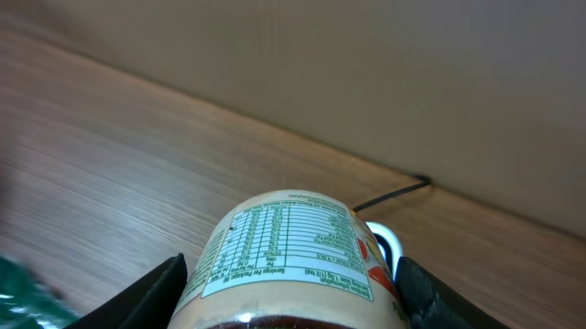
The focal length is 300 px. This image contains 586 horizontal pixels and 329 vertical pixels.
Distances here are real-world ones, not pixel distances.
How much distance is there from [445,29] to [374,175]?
17.7cm

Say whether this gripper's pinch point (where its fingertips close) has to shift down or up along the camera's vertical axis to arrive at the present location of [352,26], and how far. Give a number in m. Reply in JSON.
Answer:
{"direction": "up", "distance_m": 0.141}

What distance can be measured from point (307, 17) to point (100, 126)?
0.974 feet

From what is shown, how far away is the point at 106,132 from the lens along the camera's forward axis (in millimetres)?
369

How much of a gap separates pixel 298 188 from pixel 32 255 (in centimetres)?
27.8

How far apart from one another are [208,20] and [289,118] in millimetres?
136

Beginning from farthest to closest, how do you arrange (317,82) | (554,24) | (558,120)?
(317,82) > (558,120) > (554,24)

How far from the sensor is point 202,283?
0.245ft

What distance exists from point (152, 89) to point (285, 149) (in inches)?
8.17

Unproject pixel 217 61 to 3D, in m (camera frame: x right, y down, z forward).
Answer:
(-0.081, -0.114, 0.330)

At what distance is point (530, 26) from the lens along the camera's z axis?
0.586 ft

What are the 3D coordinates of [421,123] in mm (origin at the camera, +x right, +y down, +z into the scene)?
(123, -38, 278)

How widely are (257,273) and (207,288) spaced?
1.4 cm

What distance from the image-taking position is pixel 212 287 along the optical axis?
0.233ft

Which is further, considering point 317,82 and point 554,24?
point 317,82

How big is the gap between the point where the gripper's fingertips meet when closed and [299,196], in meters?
0.025

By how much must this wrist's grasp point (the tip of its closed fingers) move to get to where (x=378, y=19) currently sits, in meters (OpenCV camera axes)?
(0.065, -0.140, 0.121)

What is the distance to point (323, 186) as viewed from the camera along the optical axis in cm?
33.6

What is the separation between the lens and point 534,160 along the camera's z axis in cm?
25.6

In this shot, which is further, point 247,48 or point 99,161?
point 99,161

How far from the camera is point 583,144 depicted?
226 millimetres

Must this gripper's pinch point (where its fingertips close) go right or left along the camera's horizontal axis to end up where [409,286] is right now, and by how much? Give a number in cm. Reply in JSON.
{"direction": "right", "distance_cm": 3.3}

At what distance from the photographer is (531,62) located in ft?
0.639

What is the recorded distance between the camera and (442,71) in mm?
227

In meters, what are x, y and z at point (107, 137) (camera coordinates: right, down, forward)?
(-0.227, -0.033, 0.366)

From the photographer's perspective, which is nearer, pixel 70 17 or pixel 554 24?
pixel 554 24

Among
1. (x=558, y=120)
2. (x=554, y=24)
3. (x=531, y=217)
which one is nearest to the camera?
(x=554, y=24)
